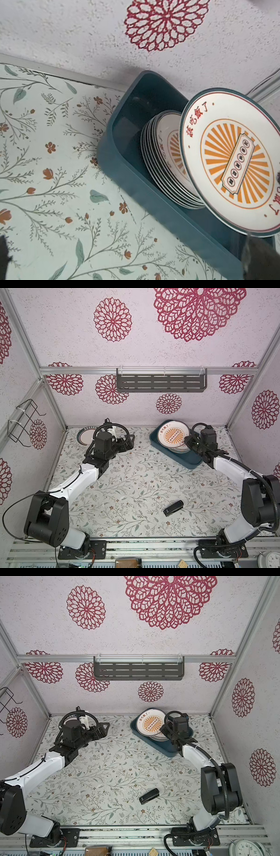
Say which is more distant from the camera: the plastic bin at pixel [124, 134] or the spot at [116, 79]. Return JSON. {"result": "spot at [116, 79]"}
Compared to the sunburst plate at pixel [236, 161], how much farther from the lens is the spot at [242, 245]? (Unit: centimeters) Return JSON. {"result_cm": 16.0}
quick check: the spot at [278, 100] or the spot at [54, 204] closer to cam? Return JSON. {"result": "spot at [54, 204]"}
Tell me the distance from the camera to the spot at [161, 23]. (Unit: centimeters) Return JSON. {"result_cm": 47.8}
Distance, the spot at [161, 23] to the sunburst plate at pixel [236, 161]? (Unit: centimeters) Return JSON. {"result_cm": 29.1}
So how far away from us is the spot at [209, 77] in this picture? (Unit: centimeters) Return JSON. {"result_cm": 68.3}
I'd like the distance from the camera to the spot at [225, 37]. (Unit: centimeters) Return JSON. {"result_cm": 56.5}
